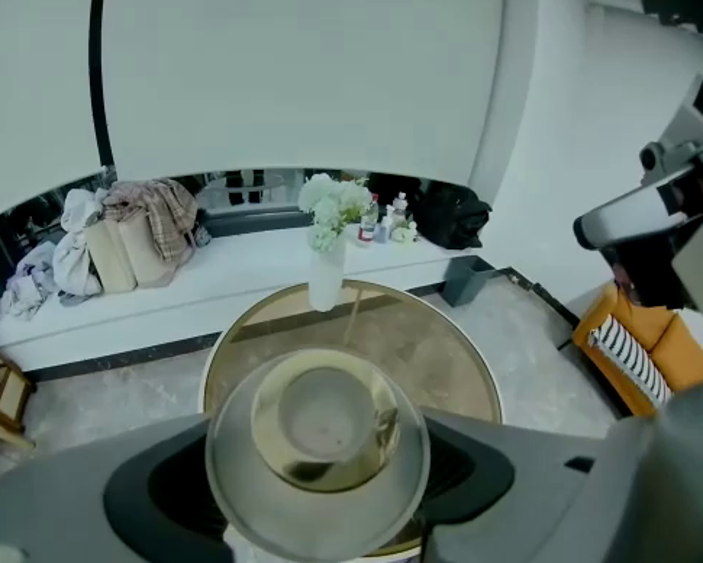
Looking at this photo, what's the depth of the spot at <184, 231>? (Unit: cm) Answer: 60.0 centimeters
Please tell me the depth of the spot at <497, 389> as seen from the camera. (Unit: cm) Answer: 40.8 centimeters
Please report the distance between the lens and the spot at <147, 259>. (Unit: cm) Answer: 47.6 centimeters
How far do you reckon the spot at <147, 259> is from the spot at <376, 264>? (Unit: cm) Answer: 88.6 centimeters
I'm wondering how far the spot at <209, 256> is from the spot at <184, 231>. (Unit: cm) Answer: 14.7 centimeters
Need to know the nearer one: the spot at <193, 164> or the spot at <376, 264>. Answer: the spot at <193, 164>
Based on this photo, what's the distance between the spot at <193, 164> and the spot at <497, 389>? (Unit: cm) Answer: 106.8 centimeters
For this image, determine the depth of the spot at <209, 256>. (Unit: cm) Answer: 72.6 centimeters
